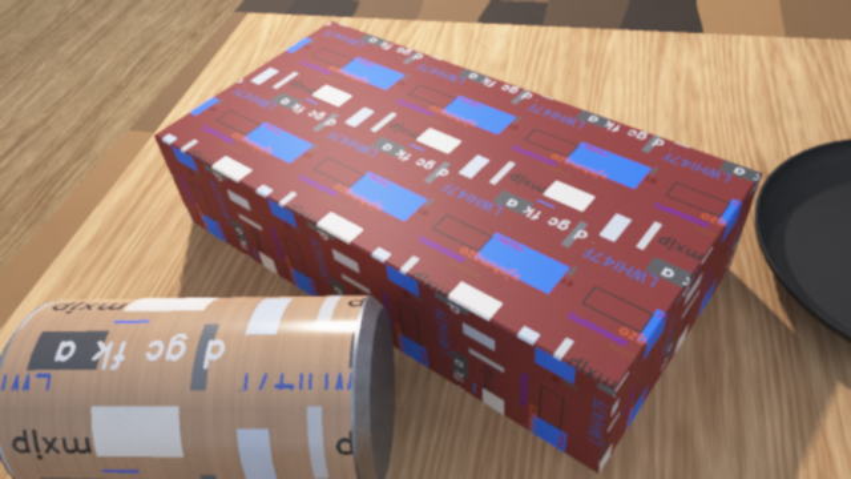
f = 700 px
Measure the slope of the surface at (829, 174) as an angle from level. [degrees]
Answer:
32 deg.
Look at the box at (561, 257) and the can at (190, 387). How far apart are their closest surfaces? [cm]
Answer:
0.7 centimeters.
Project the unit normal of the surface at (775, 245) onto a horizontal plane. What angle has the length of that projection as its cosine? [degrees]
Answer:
59 deg.
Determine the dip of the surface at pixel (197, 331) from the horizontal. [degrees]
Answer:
4 deg.
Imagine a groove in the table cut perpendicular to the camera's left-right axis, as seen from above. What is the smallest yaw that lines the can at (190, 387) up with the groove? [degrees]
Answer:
83 deg.
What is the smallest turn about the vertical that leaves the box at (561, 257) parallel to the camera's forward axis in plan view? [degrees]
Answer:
47 deg.
